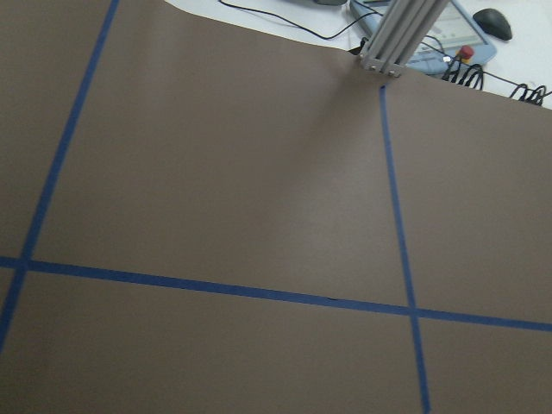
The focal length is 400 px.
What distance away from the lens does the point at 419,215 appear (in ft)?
1.70

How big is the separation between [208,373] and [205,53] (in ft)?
1.34

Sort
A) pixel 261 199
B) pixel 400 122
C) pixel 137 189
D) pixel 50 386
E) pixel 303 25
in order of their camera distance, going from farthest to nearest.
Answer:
pixel 303 25 → pixel 400 122 → pixel 261 199 → pixel 137 189 → pixel 50 386

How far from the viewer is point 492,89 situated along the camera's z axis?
2.824 feet

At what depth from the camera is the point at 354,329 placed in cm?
42.3

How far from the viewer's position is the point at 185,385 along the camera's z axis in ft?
1.17

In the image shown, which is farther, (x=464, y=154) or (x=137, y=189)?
(x=464, y=154)

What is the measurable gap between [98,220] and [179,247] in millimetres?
85

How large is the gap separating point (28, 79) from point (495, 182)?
62.6cm

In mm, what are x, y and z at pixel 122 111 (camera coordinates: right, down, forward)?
(-180, -115, 470)

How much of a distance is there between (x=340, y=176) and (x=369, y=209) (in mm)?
56

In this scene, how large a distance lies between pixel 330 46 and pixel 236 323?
0.60 meters

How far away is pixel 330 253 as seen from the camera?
1.499 ft

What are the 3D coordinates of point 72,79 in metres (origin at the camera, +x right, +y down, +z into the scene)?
(-0.240, -0.153, 0.473)

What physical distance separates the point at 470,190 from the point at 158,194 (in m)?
0.42

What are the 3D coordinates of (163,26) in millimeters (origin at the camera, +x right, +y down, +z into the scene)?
(-155, -251, 549)

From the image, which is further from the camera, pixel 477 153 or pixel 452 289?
pixel 477 153

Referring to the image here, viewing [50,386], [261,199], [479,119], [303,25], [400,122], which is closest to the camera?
[50,386]

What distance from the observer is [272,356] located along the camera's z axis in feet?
1.27

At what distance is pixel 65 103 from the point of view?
17.94 inches

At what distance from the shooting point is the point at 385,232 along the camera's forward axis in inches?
19.30

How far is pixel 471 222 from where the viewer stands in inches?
21.10

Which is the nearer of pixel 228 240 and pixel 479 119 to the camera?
pixel 228 240
